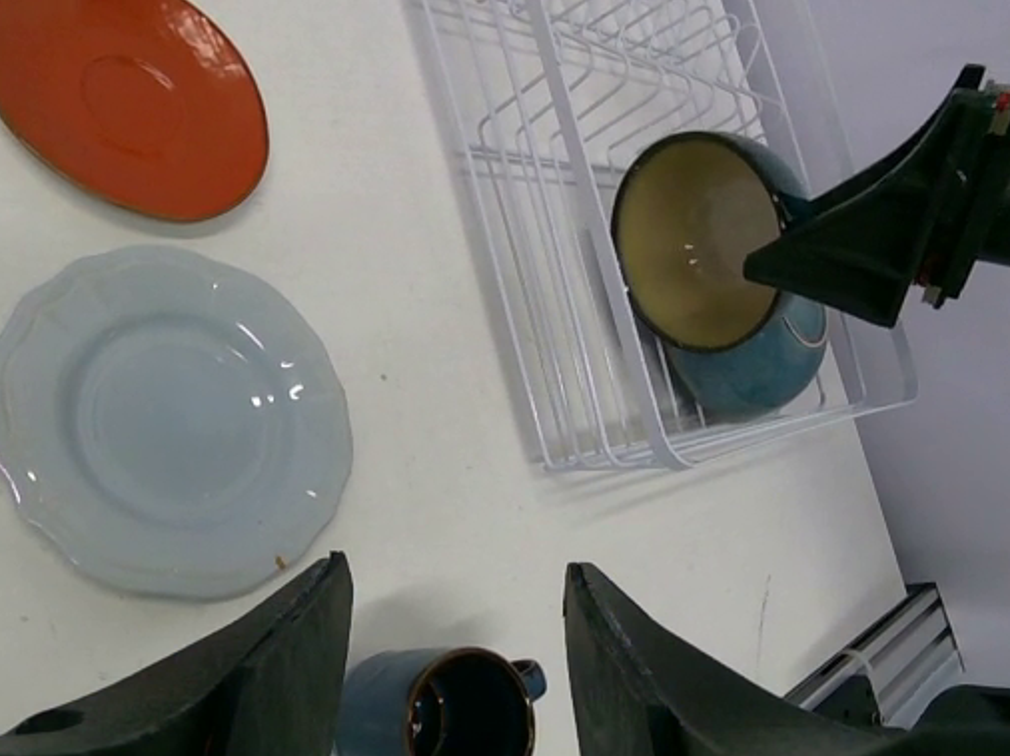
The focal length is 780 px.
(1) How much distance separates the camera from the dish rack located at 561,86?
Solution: Maybe 37.7 cm.
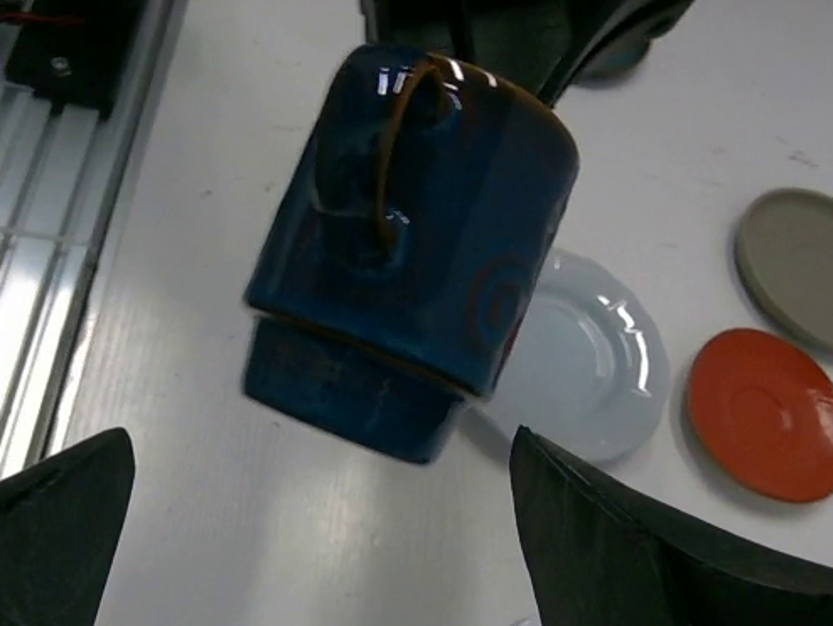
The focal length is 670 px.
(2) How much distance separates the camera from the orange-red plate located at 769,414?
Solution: Maybe 43.2 cm.
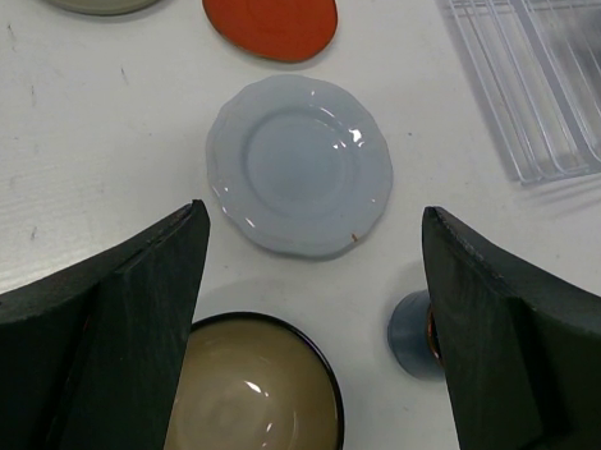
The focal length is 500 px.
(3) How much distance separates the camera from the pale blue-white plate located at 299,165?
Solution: Maybe 40.3 cm.
